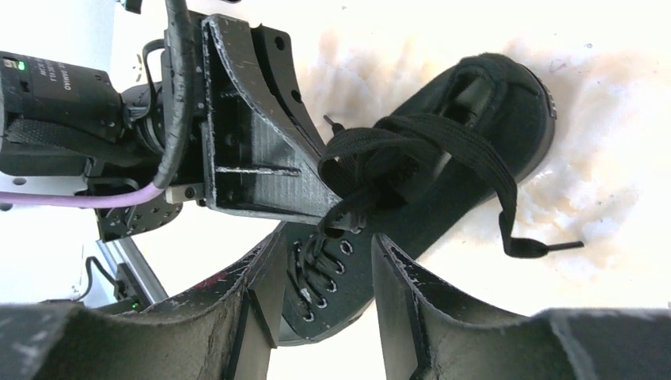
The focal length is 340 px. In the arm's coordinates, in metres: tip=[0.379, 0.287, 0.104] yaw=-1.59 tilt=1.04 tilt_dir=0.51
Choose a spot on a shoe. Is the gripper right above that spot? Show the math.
Shoe: pixel (479, 116)
Going straight down, the gripper lands at: (340, 236)
Gap right in the image ~ 0.058 m
Gap up in the image ~ 0.049 m
Image right, in the arm's axes = (cos(yaw), sin(yaw)) = (cos(-1.59), sin(-1.59)) = (-0.019, -1.000)
Image up, in the arm's axes = (-sin(yaw), cos(yaw)) = (1.000, -0.019)
Move = gap right * image right + gap up * image up = 0.058 * (-0.019, -1.000) + 0.049 * (1.000, -0.019) = (0.048, -0.059) m
Goal = tip + move = (0.379, 0.287) + (0.048, -0.059) = (0.427, 0.228) m
Length of the move = sqrt(0.048**2 + (-0.059)**2) = 0.076 m
Lined up (within 0.02 m)? 0.076 >= 0.02, so no
